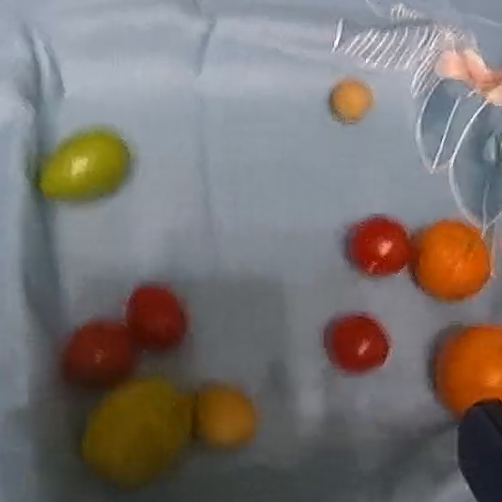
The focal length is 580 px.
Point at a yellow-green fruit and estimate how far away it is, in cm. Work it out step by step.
Position in the image: (137, 433)
Edge pixels: (96, 405), (178, 456)
Size in pixels = √((178 - 96)² + (456 - 405)²) = 97 px
Physical size ≈ 3.5 cm
Depth = focal length × physical size / size in pixels = 580 × 3.5 / 97 = 20.9 cm
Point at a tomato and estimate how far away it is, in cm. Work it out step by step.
Position in the image: (376, 243)
Edge pixels: (380, 216), (380, 275)
Size in pixels = 275 - 216 = 59 px
Physical size ≈ 2.9 cm
Depth = focal length × physical size / size in pixels = 580 × 2.9 / 59 = 28.5 cm
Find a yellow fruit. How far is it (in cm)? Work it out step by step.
Position in the image: (225, 413)
Edge pixels: (225, 385), (225, 448)
Size in pixels = 448 - 385 = 63 px
Physical size ≈ 2.5 cm
Depth = focal length × physical size / size in pixels = 580 × 2.5 / 63 = 23.0 cm
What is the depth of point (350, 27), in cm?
36.0
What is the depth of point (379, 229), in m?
0.278
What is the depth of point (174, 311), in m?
0.235
